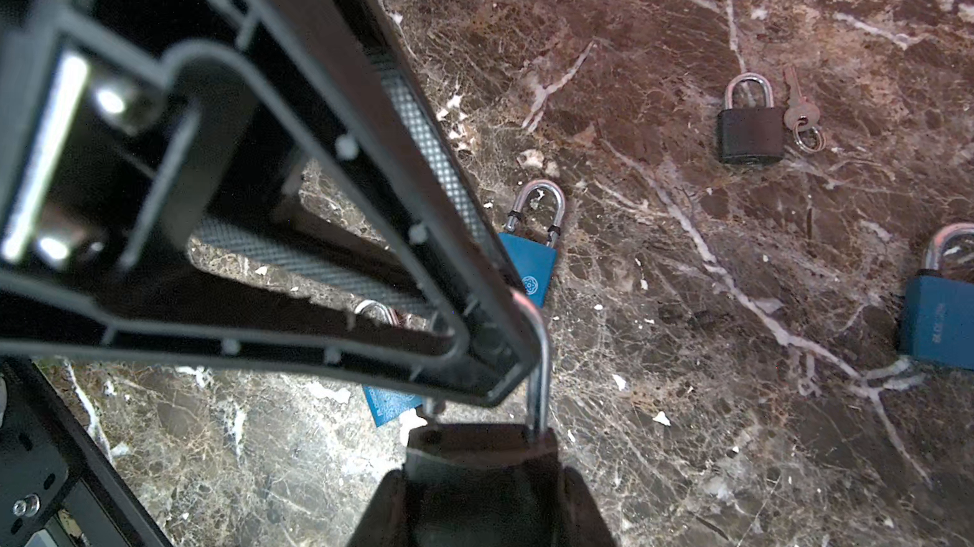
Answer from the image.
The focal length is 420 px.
If arms enter from the left and right edges of the photo and the nearer arm always does the grasp, should the right arm take the dark-bodied padlock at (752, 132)?

Yes

With the gripper at the image centre, which of its sides is less likely to bump the key at (801, 116), left or right?

Left

